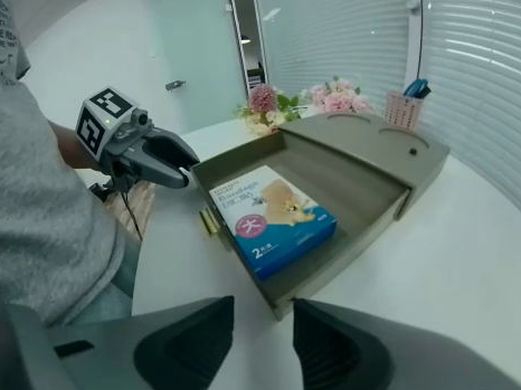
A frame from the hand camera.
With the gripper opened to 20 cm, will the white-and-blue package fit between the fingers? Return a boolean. true
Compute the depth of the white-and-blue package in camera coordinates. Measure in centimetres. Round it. The camera sees the white-and-blue package at a depth of 14 cm.
